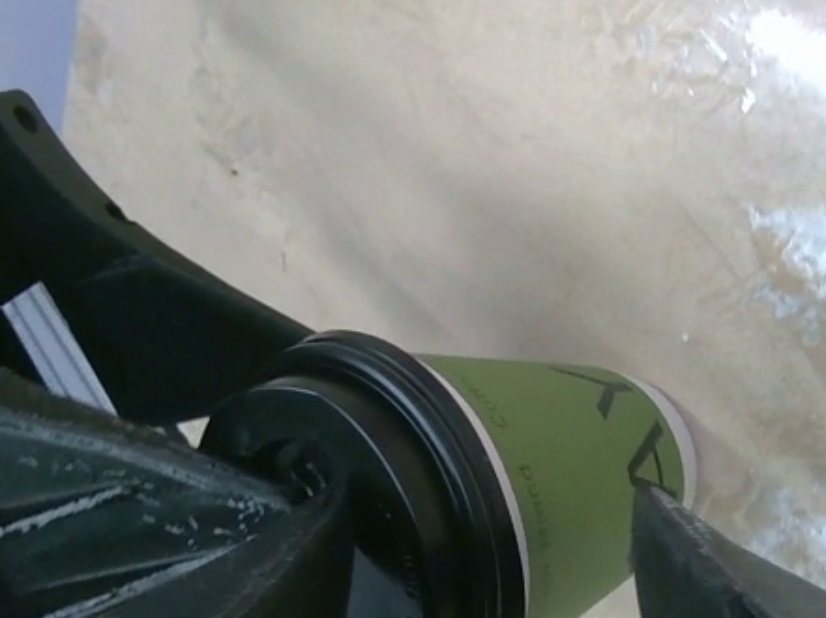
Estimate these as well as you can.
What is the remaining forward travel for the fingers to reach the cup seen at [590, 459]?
2.3 cm.
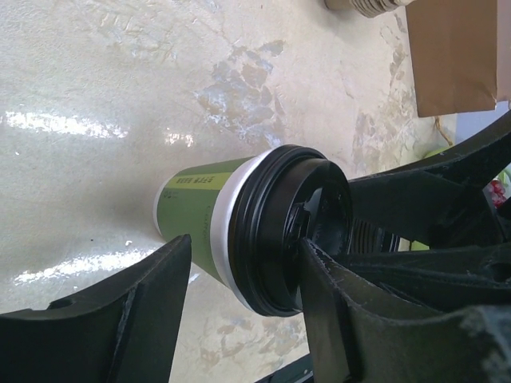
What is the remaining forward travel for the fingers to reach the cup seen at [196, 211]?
2.0 cm.
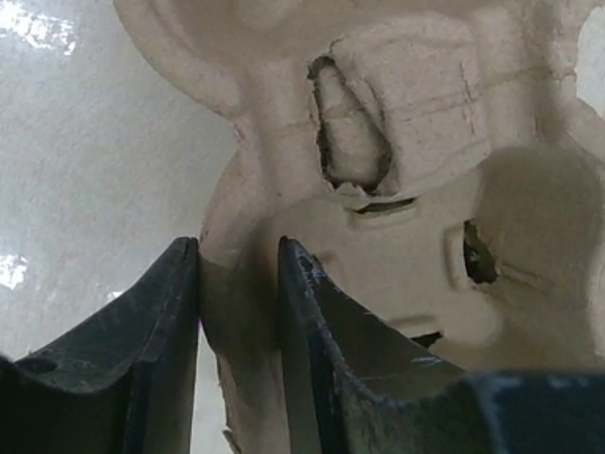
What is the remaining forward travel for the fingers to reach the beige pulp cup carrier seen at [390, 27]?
1.9 cm.
